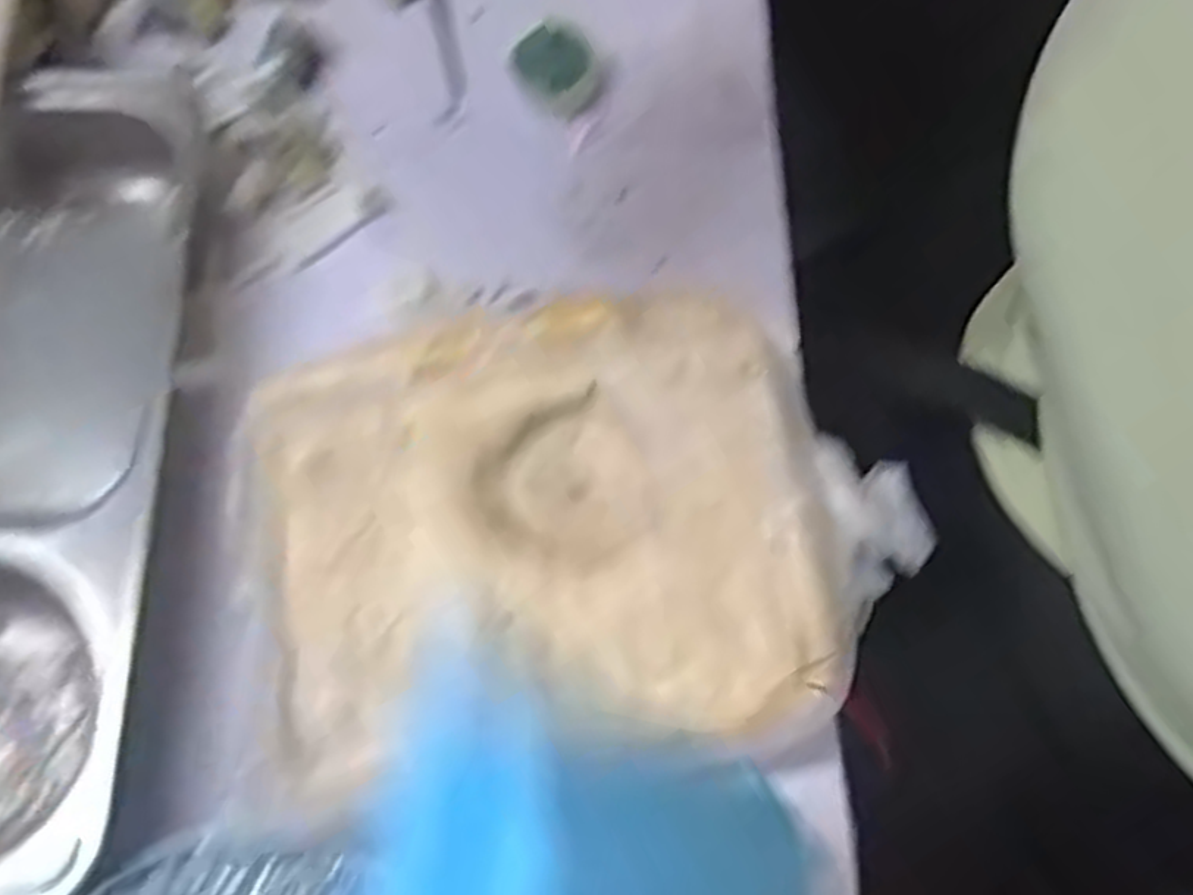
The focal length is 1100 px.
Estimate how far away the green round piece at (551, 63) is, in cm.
43.3
